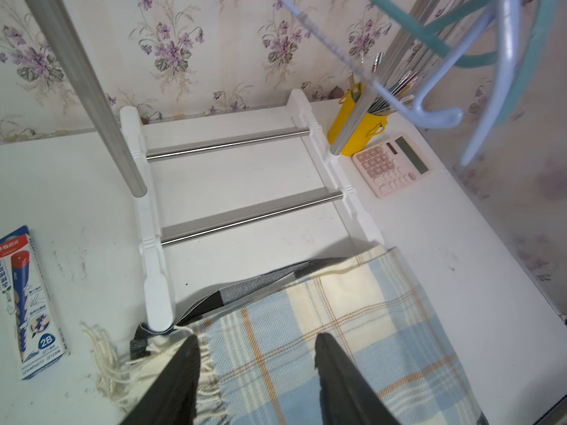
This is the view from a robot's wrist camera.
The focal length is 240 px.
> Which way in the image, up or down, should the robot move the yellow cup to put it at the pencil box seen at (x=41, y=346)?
down
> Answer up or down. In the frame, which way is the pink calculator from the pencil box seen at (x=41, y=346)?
up
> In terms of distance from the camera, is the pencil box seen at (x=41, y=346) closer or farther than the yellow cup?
closer
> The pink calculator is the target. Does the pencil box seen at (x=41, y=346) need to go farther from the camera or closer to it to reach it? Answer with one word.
farther
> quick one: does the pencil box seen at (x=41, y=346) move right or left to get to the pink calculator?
right
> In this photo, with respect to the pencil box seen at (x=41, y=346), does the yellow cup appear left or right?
right
